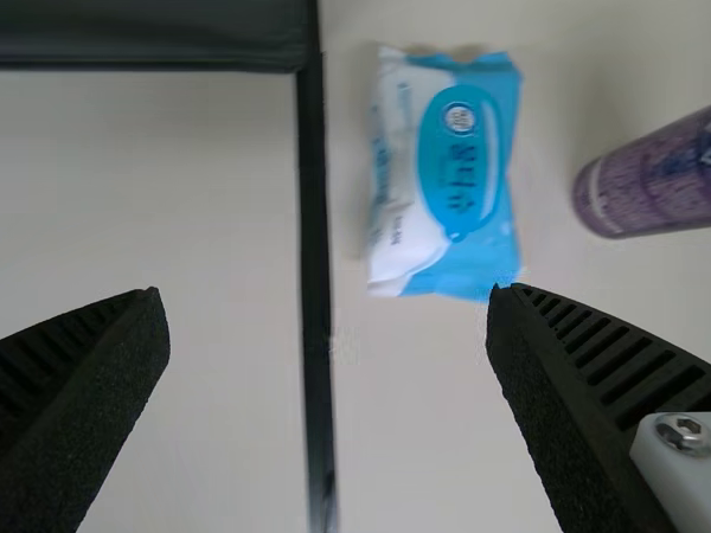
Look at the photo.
From where the picture was taken, the surface at (x=109, y=224) is about 275 millimetres away.
The surface at (x=583, y=241) has a depth from the camera of 307 millimetres.
The surface at (x=190, y=501) lies at roughly 270 millimetres from the camera.
The camera is separated from the surface at (x=564, y=320) by 96 millimetres.
Of the surface at (x=695, y=381) and the surface at (x=132, y=210), the camera is closer to the surface at (x=695, y=381).
The segment joining the surface at (x=695, y=381) and the surface at (x=132, y=210) has a length of 281 millimetres.
